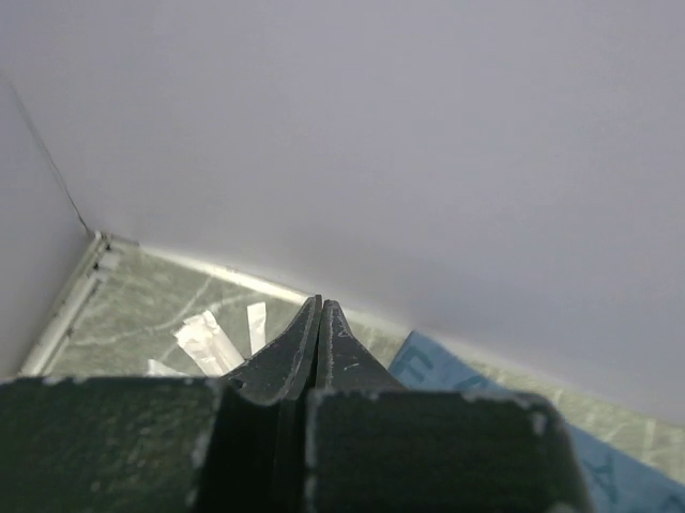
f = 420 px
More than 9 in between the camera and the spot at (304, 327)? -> no
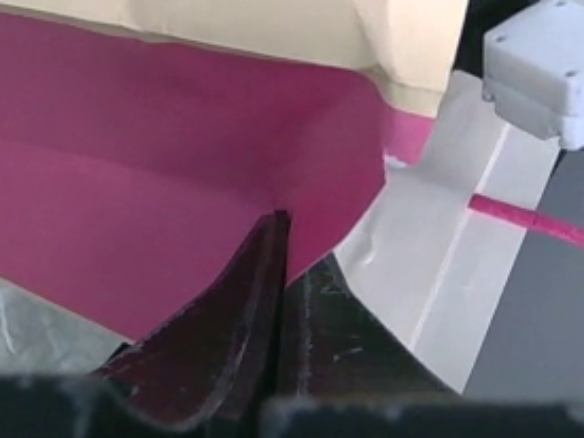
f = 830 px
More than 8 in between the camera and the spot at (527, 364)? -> yes
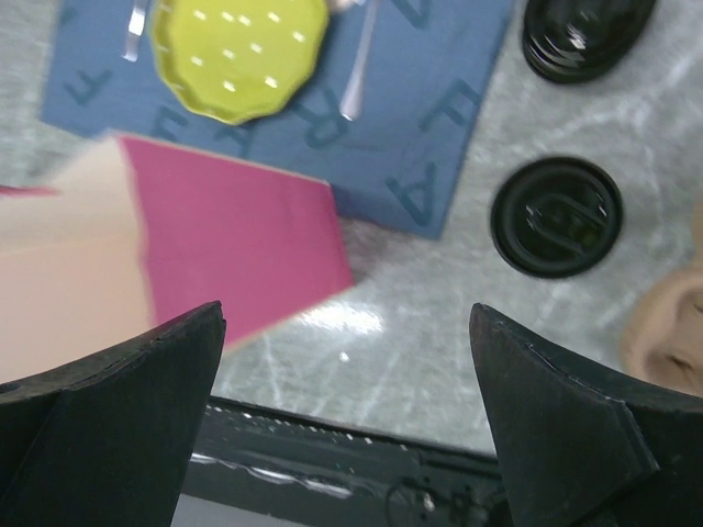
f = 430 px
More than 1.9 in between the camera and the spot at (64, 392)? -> yes
